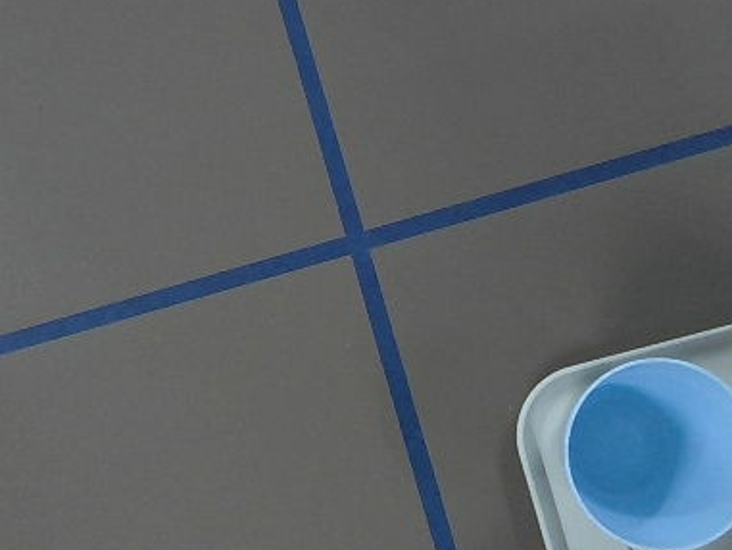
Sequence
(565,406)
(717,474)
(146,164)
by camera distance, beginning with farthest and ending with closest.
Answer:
(146,164) → (565,406) → (717,474)

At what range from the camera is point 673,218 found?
45.7 centimetres

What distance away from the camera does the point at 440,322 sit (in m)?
0.456

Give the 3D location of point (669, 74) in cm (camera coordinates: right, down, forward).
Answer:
(15.9, -10.5, 46.9)

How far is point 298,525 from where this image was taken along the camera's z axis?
444mm

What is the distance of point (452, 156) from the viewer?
46.8 centimetres

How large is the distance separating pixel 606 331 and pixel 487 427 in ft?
0.254

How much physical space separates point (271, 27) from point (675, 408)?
28.5cm

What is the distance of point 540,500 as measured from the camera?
0.436 m

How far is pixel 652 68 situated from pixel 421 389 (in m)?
0.207

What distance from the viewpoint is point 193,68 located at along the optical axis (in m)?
0.484

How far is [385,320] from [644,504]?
15.3 cm

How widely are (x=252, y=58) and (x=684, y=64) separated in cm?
22.8

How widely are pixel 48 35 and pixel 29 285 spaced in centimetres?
13.8

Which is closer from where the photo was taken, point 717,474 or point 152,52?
point 717,474

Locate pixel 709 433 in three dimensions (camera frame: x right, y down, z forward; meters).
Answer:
(0.152, 0.070, 0.393)

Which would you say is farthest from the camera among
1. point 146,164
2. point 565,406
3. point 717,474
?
point 146,164

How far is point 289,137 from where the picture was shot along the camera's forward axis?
0.475 meters

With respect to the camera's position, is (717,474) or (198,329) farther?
(198,329)

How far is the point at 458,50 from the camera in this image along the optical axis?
18.78 inches

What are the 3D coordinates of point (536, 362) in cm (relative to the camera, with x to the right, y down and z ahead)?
(8.6, 4.4, 45.0)

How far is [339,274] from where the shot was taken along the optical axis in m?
0.462
